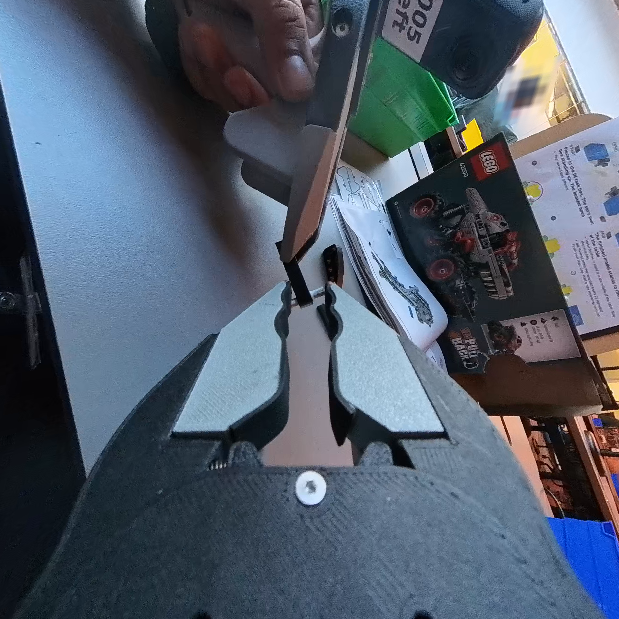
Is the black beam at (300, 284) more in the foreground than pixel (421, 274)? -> yep
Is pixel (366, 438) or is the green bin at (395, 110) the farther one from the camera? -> the green bin at (395, 110)
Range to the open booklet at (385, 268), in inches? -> 11.4 in
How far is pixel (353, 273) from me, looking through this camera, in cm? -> 25.8 cm
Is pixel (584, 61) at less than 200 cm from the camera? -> nope
